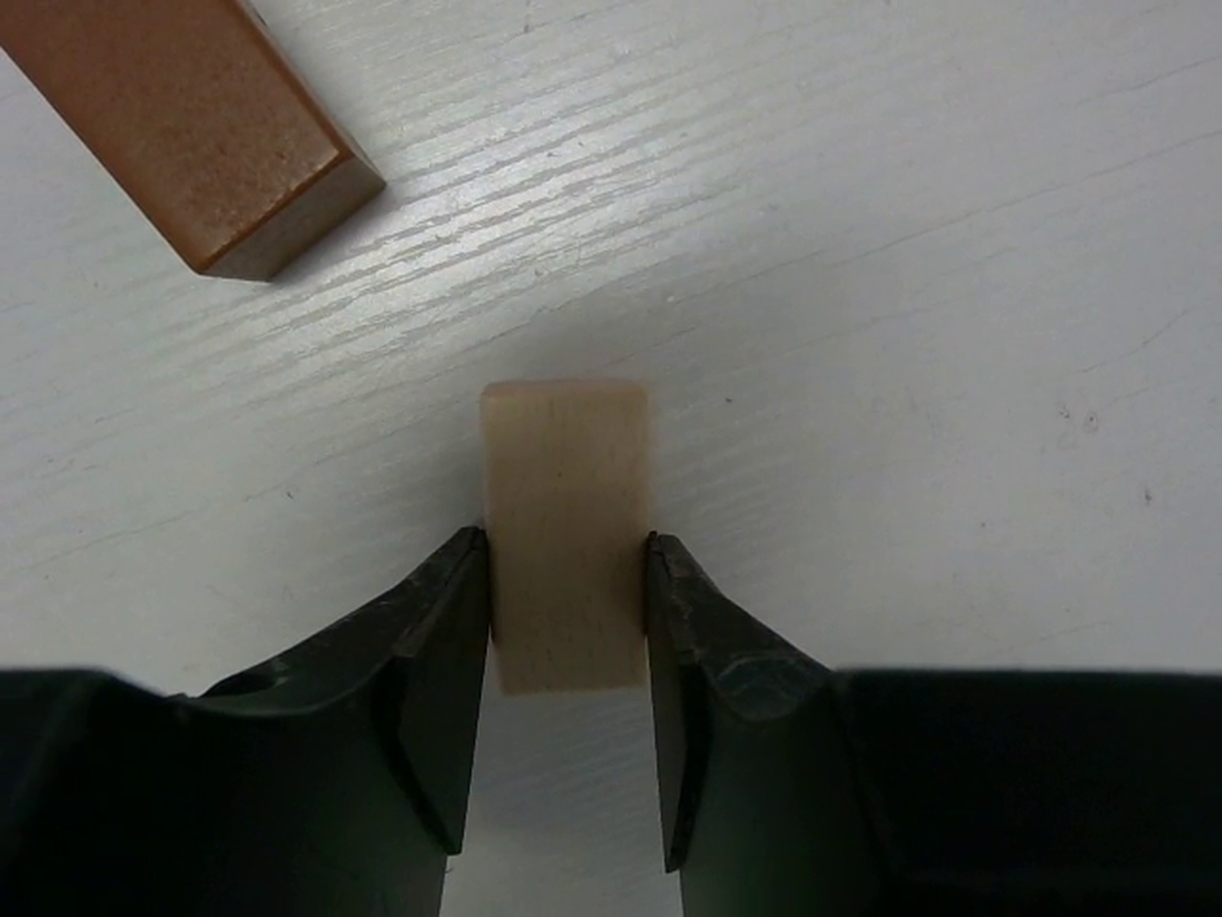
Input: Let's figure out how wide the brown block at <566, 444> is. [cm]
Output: The brown block at <566, 444> is approximately 3.0 centimeters in width.
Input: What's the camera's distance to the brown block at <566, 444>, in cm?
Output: The camera sees the brown block at <566, 444> at a depth of 13.6 centimeters.
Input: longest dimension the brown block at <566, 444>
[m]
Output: In real life, the brown block at <566, 444> is about 0.060 meters long.
